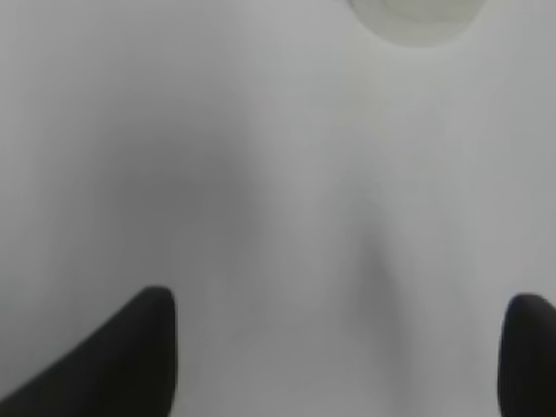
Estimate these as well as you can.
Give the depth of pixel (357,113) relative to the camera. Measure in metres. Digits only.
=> 0.23
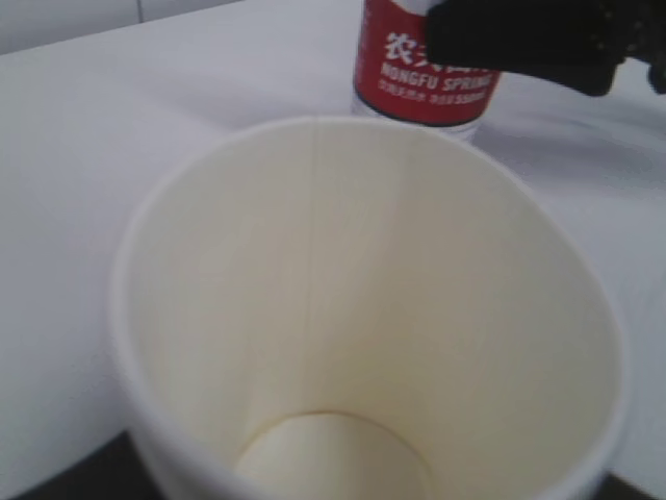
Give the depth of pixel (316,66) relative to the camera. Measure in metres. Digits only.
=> 0.37
